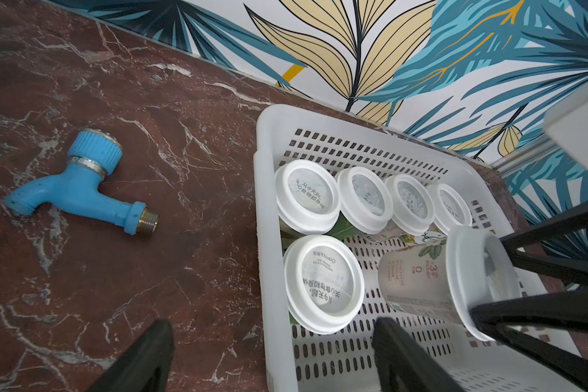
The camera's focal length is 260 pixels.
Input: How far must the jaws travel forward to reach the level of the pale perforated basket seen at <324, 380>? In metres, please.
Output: That'd be 0.078 m.
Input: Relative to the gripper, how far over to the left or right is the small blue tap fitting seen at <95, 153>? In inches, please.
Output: 6.1 in to the left or so.
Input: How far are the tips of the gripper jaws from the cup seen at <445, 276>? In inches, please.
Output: It measures 5.7 in.
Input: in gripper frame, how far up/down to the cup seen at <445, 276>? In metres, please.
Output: In the gripper frame, the vertical correction needed to align with the cup seen at <445, 276> is 0.048 m down.
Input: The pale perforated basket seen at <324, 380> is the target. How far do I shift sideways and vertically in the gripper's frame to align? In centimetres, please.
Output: Shift 4.8 cm to the right and 18.0 cm down.
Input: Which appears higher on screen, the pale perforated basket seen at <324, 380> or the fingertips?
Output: In the image, the fingertips appear higher than the pale perforated basket seen at <324, 380>.
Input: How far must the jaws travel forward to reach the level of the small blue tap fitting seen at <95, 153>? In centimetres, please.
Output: 15.2 cm forward.
